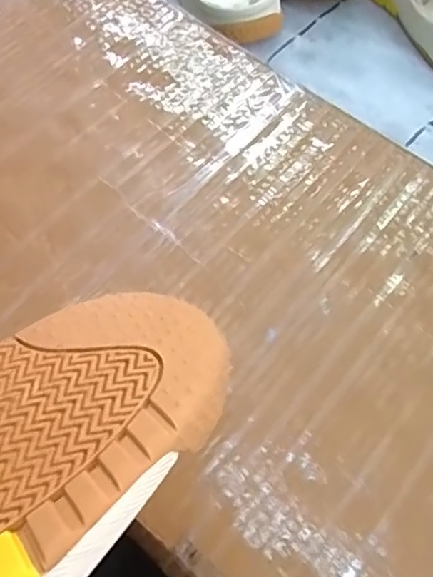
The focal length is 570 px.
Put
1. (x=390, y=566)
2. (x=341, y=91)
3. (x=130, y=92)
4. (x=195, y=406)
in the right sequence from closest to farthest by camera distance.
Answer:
1. (x=195, y=406)
2. (x=390, y=566)
3. (x=130, y=92)
4. (x=341, y=91)

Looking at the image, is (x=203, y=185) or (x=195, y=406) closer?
(x=195, y=406)

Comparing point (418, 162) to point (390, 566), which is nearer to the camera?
point (390, 566)

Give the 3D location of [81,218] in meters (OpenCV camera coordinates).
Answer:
(-0.081, -0.042, 0.336)

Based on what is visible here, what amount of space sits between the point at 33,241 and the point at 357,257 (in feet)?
0.621

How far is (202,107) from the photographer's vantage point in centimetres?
36.4

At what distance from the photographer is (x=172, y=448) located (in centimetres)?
16.8

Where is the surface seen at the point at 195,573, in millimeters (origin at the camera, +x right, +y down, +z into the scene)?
(-10, 128, 274)

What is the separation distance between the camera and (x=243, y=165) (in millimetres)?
348

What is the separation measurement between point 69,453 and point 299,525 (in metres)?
0.151

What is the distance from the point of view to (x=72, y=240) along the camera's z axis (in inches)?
13.08

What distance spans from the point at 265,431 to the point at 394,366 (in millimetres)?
76

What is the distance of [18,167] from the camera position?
0.348 m

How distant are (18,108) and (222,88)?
0.447ft

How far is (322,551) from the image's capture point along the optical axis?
277mm

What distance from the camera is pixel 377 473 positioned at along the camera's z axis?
0.944 ft

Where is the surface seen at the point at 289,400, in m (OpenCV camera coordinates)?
(0.038, 0.057, 0.302)

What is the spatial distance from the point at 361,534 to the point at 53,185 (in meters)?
0.252

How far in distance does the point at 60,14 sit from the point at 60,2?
12 millimetres

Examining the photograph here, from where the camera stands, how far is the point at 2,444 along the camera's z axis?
0.598 feet

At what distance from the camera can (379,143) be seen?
35.8 cm

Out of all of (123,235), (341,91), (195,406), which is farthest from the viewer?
(341,91)

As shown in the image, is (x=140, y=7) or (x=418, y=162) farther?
(x=140, y=7)
